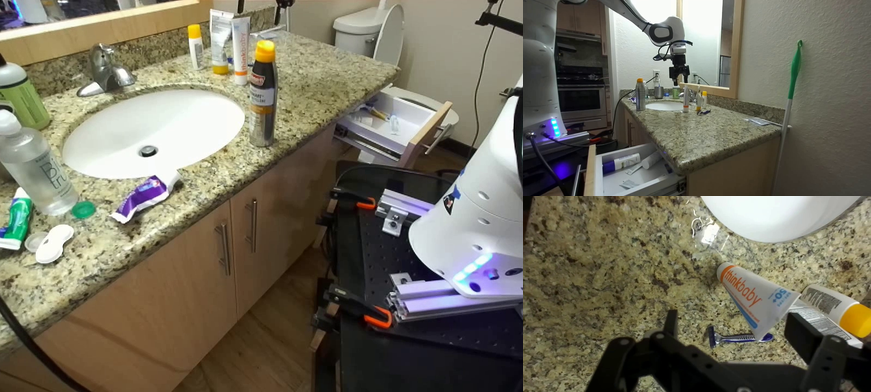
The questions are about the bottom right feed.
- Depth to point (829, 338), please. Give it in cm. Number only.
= 11.7
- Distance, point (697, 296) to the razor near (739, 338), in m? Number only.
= 0.112
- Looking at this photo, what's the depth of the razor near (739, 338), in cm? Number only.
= 36.1
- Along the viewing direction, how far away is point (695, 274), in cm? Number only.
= 31.6
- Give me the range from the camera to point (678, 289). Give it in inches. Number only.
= 12.7
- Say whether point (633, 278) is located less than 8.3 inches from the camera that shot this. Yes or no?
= No.
